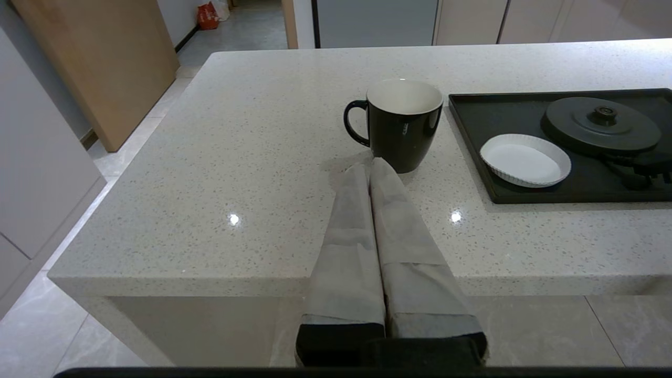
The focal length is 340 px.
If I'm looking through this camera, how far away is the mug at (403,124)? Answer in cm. 38 centimeters
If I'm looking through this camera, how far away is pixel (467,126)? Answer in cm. 52 centimeters
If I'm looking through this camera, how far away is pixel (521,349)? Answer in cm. 110 centimeters
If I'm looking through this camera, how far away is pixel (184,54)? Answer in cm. 332 centimeters
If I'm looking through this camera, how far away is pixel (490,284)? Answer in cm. 34 centimeters
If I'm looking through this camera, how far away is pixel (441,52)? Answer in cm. 75 centimeters
